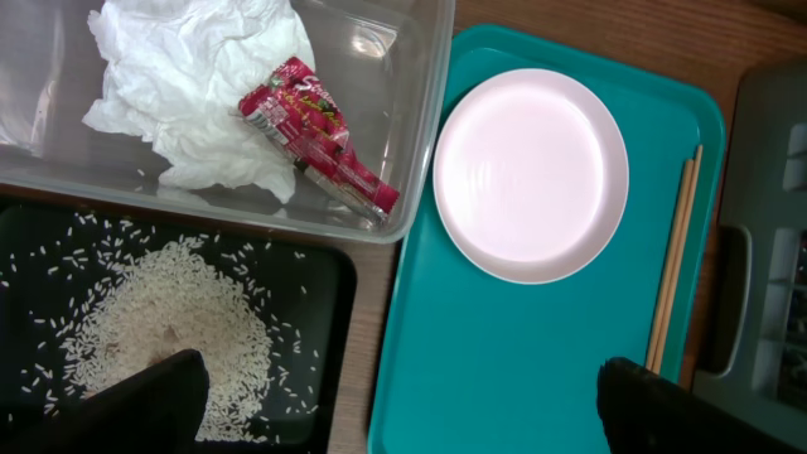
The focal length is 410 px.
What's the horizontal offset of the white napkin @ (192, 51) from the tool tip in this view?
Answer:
150 mm left
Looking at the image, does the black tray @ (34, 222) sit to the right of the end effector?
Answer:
no
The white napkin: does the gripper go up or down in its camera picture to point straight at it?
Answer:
up
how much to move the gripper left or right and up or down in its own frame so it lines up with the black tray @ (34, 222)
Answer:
270 mm left and 54 mm down
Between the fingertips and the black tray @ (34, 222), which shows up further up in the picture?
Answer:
the black tray @ (34, 222)
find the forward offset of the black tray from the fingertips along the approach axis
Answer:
197 mm
